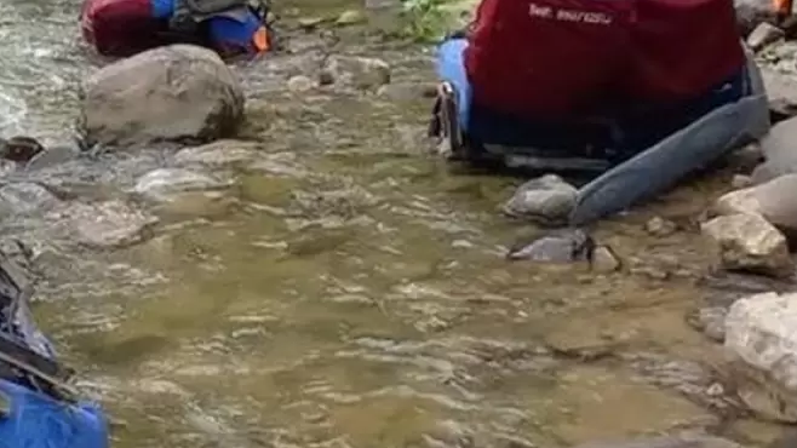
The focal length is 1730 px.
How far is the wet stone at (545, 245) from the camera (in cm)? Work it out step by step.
Edge pixels: (506, 256), (594, 242)
Real span ≈ 20.9 cm
Span in pixels = √((594 − 506)² + (256 − 242)²) = 89 px
Distance = focal length × real span ÷ span in pixels = 1730 × 20.9 ÷ 89 = 406.3 cm
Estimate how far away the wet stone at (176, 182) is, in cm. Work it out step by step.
Edge pixels: (133, 186), (232, 181)
Real span ≈ 27.7 cm
Span in pixels = √((232 − 133)² + (186 − 181)²) = 99 px
Distance = focal length × real span ÷ span in pixels = 1730 × 27.7 ÷ 99 = 484.1 cm
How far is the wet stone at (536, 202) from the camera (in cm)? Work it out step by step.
Edge pixels: (504, 203), (578, 203)
Real span ≈ 18.5 cm
Span in pixels = 578 − 504 = 74 px
Distance = focal length × real span ÷ span in pixels = 1730 × 18.5 ÷ 74 = 432.5 cm
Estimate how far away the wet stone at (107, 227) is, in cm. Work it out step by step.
Edge pixels: (71, 230), (159, 218)
Real span ≈ 23.3 cm
Span in pixels = √((159 − 71)² + (230 − 218)²) = 89 px
Distance = focal length × real span ÷ span in pixels = 1730 × 23.3 ÷ 89 = 452.9 cm
